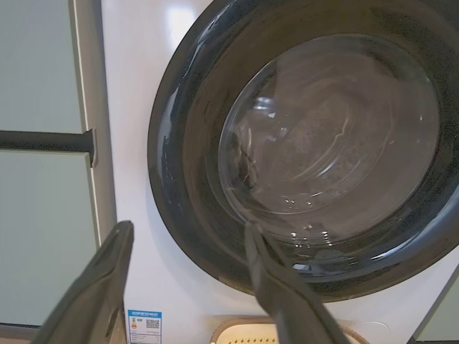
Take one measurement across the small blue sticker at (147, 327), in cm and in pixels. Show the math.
True span: about 6.7 cm
Edge pixels: (128, 327), (161, 327)
Span in the image = 161 - 128 = 33 px
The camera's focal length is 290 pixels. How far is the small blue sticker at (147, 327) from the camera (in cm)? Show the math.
Distance from the camera = focal length * true span / span in the image = 290 * 6.7 / 33 = 58.9 cm
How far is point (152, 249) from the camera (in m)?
0.480
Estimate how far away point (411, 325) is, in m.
0.558
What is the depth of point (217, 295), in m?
0.527
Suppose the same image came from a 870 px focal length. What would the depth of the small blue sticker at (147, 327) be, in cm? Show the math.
Distance from the camera = focal length * true span / span in the image = 870 * 6.7 / 33 = 176.6 cm
